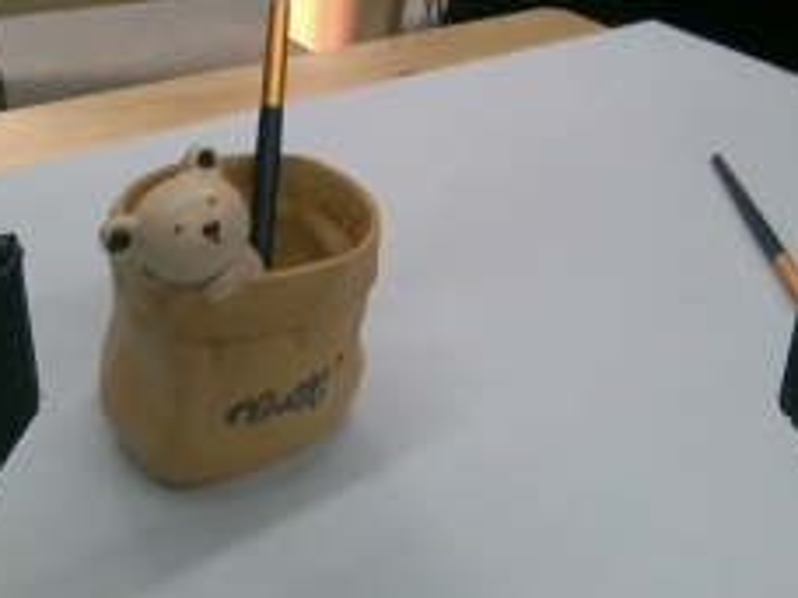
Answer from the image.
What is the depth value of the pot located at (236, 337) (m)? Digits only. 0.200
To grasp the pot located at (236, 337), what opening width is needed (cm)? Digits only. 7.2
